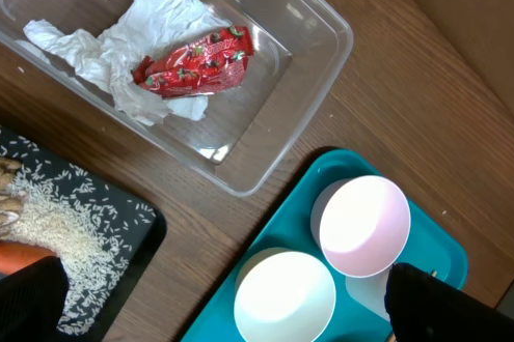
<question>Robot self-check: advance 0.7 meters in gripper direction; still short of the white napkin at <167, 19>?
A: Yes
B: No</question>
<answer>B</answer>
<question>How much space is there between your fingertips and the small white cup at <285, 284>?
A: 0.161 meters
B: 1.556 meters
C: 0.343 meters
D: 0.730 meters</question>
<answer>C</answer>
<question>Compute the up-down displacement of the white napkin at <167, 19> from the gripper's pointing axis in the tool frame.
A: 0.048 meters down
B: 0.048 meters up</question>
<answer>B</answer>
<question>Looking at the image, is the white napkin at <167, 19> situated on the gripper's left or right?
A: right
B: left</question>
<answer>B</answer>
